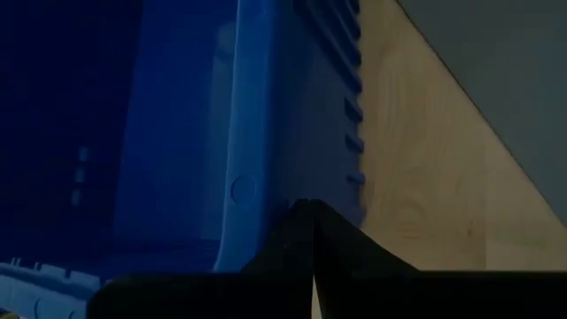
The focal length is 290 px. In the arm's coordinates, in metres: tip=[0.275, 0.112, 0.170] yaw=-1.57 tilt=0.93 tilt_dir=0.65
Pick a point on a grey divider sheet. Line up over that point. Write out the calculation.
Grey divider sheet: pixel (497, 39)
Where the gripper would land: (311, 211)
Error right in the picture ≈ 0.079 m
Error up in the picture ≈ 0.151 m
Picture right, in the arm's axes = (cos(yaw), sin(yaw)) = (cos(-1.57), sin(-1.57)) = (0.001, -1.000)
Picture up, in the arm's axes = (-sin(yaw), cos(yaw)) = (1.000, 0.001)
Move = error right × picture right + error up × picture up = 0.079 × (0.001, -1.000) + 0.151 × (1.000, 0.001) = (0.151, -0.079) m
Goal = tip + move = (0.275, 0.112) + (0.151, -0.079) = (0.426, 0.033) m
Distance to move = √(0.151² + (-0.079)²) = 0.170 m
Lined up to begin with (within 0.02 m)? 0.170 ≥ 0.02, so no
